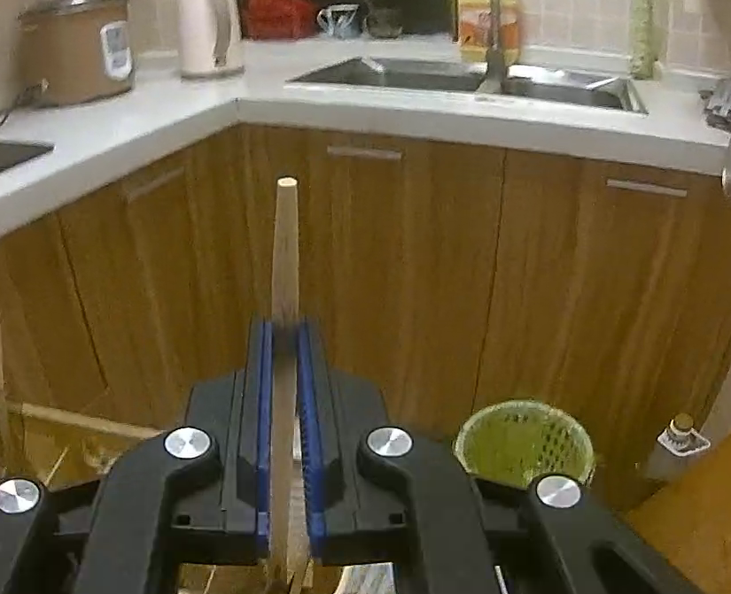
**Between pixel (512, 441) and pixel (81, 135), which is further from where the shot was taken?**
pixel (512, 441)

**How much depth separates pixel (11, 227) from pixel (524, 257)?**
36.6 centimeters

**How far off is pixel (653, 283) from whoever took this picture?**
88.0 centimeters

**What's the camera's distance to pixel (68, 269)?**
71.1 centimeters

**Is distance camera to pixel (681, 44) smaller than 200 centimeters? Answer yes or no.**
yes

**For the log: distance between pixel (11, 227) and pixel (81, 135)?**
26.6 centimeters

